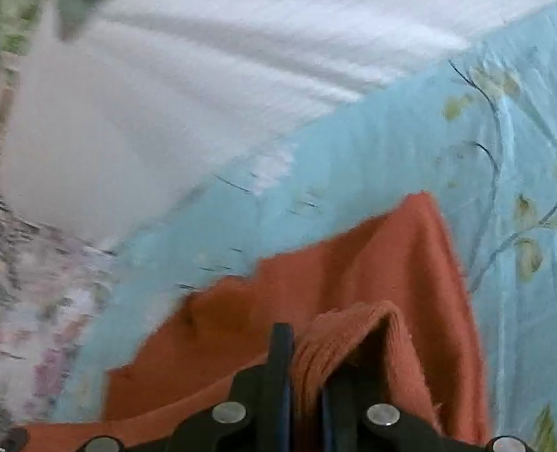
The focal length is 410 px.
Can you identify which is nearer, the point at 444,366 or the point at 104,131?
the point at 444,366

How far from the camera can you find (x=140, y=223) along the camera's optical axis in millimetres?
678

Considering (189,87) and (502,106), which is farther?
(189,87)

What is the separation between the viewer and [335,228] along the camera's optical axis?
346 millimetres

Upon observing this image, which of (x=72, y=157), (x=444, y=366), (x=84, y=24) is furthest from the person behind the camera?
(x=72, y=157)

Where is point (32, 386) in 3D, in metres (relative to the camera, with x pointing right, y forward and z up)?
(-0.480, 0.645, -0.306)

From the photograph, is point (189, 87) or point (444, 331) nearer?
point (444, 331)

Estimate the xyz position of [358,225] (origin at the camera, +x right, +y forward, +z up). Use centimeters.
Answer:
(5.9, 29.9, 0.1)

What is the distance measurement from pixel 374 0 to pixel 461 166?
0.591 ft

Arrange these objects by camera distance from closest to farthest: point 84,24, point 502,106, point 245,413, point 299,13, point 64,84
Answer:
point 245,413 → point 502,106 → point 299,13 → point 84,24 → point 64,84

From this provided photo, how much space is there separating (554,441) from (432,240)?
0.431 ft

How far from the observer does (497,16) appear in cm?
29.0

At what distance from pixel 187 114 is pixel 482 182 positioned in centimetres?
35.1

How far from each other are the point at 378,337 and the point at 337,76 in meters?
0.34

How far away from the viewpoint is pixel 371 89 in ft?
1.28

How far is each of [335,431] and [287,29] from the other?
1.225 feet

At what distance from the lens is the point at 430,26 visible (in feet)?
1.06

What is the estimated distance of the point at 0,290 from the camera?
753 millimetres

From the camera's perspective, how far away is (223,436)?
0.07 meters

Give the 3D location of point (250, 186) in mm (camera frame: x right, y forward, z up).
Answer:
(-32, 473, 46)

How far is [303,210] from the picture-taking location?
0.39 meters

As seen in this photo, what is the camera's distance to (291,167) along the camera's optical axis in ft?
1.43

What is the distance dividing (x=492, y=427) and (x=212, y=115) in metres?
0.42
